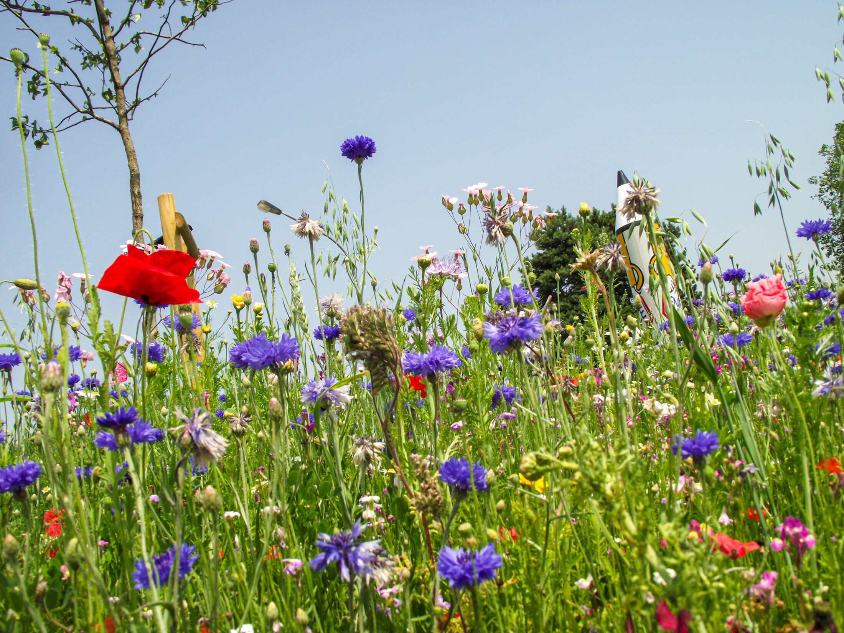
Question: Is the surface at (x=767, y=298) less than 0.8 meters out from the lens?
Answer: Yep

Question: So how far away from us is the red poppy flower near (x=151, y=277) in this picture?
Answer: Roughly 48.4 centimeters

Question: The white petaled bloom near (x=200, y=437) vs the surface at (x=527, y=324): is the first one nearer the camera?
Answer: Yep

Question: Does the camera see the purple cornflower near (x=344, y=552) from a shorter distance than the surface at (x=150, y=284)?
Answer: Yep

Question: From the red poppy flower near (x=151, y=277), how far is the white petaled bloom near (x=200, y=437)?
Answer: Roughly 13.5 centimeters

